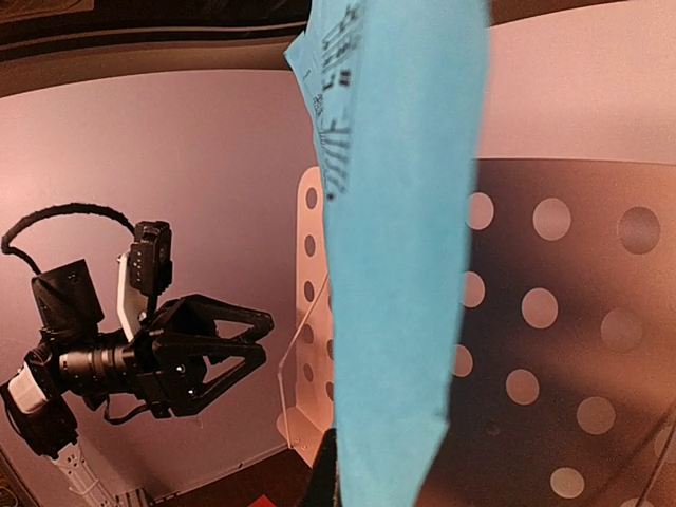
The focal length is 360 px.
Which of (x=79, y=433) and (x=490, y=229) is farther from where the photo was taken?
(x=79, y=433)

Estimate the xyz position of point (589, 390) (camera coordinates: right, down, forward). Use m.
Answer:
(0.115, 0.065, 0.131)

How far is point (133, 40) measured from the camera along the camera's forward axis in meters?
2.163

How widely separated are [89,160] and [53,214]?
124mm

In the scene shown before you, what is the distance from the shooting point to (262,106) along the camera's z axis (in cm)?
74.2

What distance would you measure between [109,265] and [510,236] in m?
0.685

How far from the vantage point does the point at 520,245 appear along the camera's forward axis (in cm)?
16.2

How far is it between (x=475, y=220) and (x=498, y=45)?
523 mm

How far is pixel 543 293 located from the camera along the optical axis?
0.152 m

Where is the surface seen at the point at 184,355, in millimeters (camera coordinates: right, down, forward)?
(-111, 73, 226)

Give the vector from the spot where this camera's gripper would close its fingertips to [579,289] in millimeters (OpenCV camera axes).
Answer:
(105, -37, 46)

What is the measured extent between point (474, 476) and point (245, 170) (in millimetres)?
708

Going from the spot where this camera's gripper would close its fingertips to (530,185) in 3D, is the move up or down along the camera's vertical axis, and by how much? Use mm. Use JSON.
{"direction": "up", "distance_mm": 86}

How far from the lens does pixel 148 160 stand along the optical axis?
614 mm

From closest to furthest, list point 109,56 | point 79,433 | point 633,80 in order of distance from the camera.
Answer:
point 633,80, point 79,433, point 109,56

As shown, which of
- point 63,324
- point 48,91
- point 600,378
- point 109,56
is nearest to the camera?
point 600,378

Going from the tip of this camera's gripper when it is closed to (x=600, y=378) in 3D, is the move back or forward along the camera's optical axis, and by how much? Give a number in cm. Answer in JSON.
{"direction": "forward", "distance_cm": 3.6}

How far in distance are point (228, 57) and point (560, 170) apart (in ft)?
10.895

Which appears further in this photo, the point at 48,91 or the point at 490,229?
the point at 48,91

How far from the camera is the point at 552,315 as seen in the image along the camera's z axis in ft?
0.486

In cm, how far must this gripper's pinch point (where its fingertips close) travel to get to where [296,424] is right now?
28.2

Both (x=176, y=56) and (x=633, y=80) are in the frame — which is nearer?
(x=633, y=80)

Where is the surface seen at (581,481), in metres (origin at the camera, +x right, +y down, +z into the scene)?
(0.121, 0.117, 0.128)

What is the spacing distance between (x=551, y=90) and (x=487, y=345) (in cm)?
49.4

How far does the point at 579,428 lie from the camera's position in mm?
133

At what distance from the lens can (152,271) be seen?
0.770ft

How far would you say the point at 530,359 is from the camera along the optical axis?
0.158m
